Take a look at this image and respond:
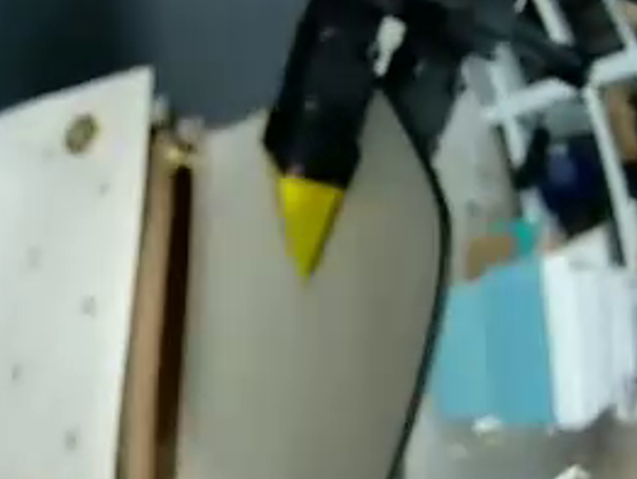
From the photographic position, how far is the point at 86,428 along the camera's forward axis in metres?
0.149

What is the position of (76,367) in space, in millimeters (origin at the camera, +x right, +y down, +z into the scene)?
(-82, 43, 159)

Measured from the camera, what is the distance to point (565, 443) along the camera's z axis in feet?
10.300

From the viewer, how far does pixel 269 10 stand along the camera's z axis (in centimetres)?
48.9

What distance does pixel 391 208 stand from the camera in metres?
0.135

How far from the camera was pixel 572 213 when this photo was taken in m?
2.765

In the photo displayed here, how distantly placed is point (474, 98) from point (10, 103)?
9.783 ft

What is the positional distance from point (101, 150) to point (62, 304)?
6.3 cm

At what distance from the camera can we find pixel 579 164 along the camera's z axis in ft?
9.011

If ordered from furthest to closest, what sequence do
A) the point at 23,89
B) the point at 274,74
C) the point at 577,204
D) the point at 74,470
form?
the point at 577,204 → the point at 274,74 → the point at 23,89 → the point at 74,470

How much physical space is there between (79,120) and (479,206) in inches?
98.45

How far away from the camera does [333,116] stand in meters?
0.147

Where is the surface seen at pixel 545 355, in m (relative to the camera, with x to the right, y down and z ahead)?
(0.748, 0.336, 1.541)

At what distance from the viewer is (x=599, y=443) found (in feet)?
12.144

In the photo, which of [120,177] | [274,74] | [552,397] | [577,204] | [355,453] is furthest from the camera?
[577,204]

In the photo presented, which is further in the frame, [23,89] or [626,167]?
[626,167]

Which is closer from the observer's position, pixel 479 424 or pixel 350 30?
pixel 350 30

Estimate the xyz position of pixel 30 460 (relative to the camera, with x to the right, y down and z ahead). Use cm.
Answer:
(-9.9, 7.7, 15.0)

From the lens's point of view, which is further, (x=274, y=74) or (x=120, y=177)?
(x=274, y=74)

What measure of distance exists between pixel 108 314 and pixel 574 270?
5.357 feet

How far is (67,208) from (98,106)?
0.153 ft

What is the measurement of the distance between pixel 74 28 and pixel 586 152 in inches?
120.37

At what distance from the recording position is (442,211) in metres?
0.127
